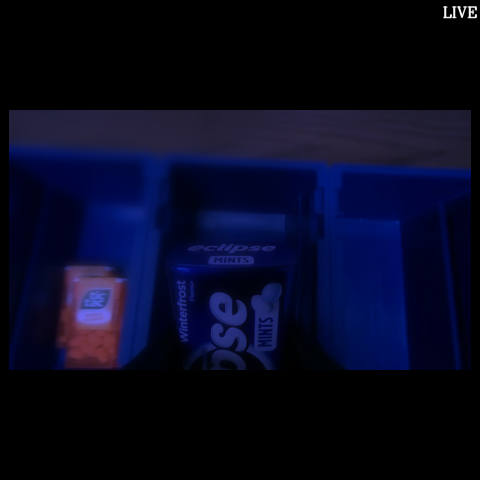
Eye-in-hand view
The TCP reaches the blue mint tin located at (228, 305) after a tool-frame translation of 0.3cm left, 2.9cm up and 2.5cm back.
